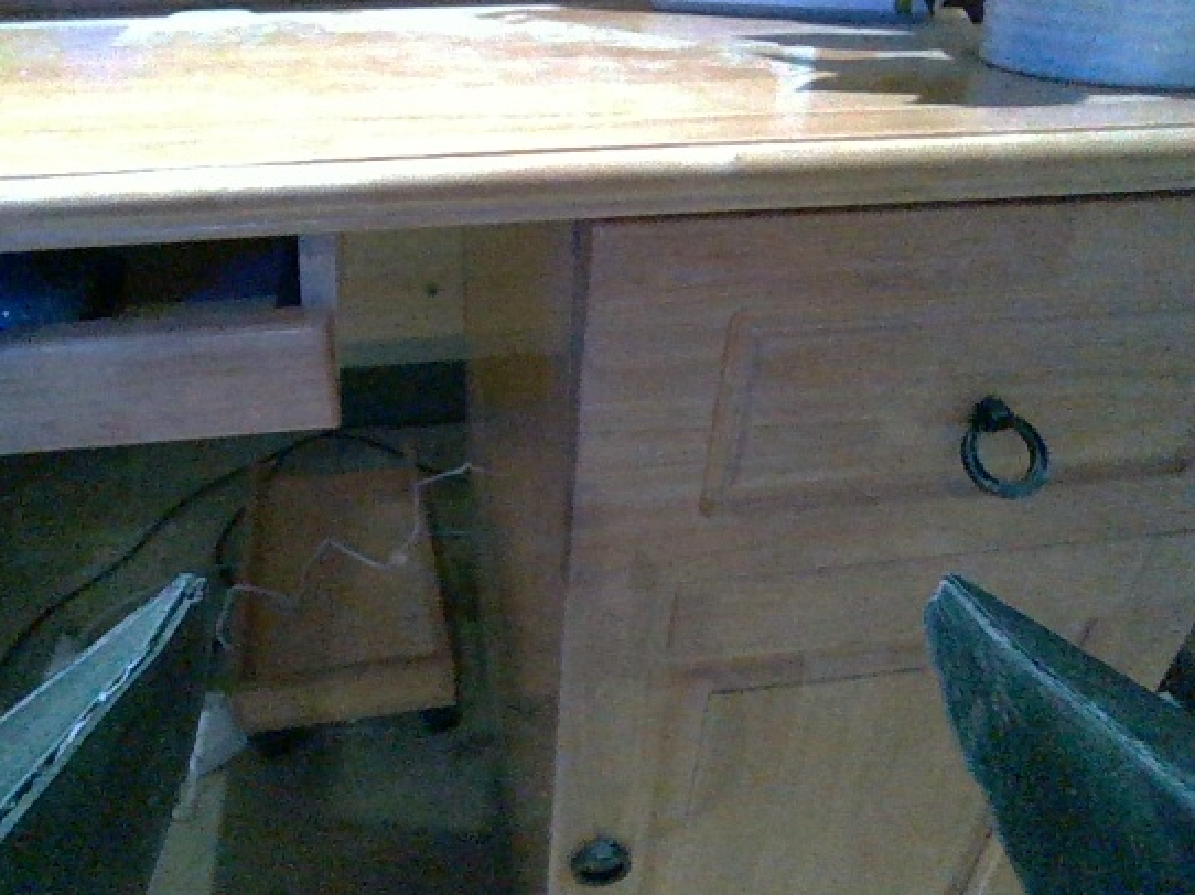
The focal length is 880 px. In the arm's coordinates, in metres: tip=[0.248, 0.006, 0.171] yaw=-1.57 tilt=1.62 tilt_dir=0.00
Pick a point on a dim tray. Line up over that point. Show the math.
Dim tray: at (51, 389)
Going straight down, the gripper lands at: (558, 702)
Offset right in the image: about -0.180 m
Offset up in the image: about 0.225 m
Image right, in the arm's axes = (cos(yaw), sin(yaw)) = (cos(-1.57), sin(-1.57)) = (0.001, -1.000)
Image up, in the arm's axes = (-sin(yaw), cos(yaw)) = (1.000, 0.001)
Move = offset right * image right + offset up * image up = -0.180 * (0.001, -1.000) + 0.225 * (1.000, 0.001) = (0.225, 0.180) m
New position = tip + move = (0.248, 0.006) + (0.225, 0.180) = (0.473, 0.186) m
Length of the move = sqrt(0.225^2 + 0.180^2) = 0.288 m
Lined up already (within 0.02 m)? 0.288 >= 0.02, so no
